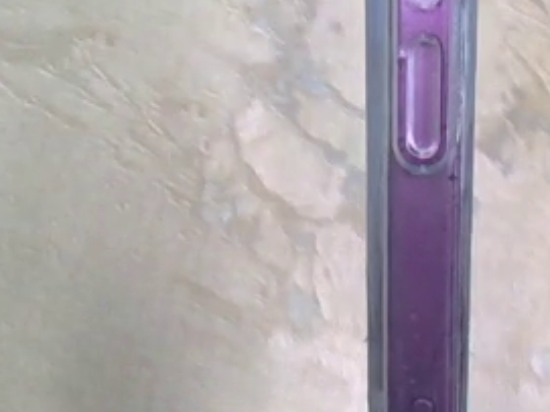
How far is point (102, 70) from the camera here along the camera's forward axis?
286mm

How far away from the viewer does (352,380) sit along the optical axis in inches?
10.07

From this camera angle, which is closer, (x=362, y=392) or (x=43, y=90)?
(x=362, y=392)

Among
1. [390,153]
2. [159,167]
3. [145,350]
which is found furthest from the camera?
[159,167]

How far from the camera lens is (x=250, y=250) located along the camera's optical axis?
0.27 meters

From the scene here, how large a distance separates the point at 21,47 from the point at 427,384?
222mm

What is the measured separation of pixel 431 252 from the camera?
0.285 feet

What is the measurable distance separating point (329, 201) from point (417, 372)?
0.19 metres

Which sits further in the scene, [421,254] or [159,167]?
[159,167]

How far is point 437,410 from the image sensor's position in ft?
0.29

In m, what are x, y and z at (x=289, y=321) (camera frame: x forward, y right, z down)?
(0.261, 0.005, 0.034)

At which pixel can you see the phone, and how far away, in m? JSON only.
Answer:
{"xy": [419, 220], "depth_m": 0.087}

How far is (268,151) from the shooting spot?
0.28 metres

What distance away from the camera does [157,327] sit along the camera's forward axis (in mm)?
253

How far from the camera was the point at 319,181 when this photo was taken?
0.28 meters

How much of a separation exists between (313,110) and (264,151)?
24 mm

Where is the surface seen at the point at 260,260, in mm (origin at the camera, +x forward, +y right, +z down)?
(268, -3, 17)

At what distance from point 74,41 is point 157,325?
9.2 centimetres
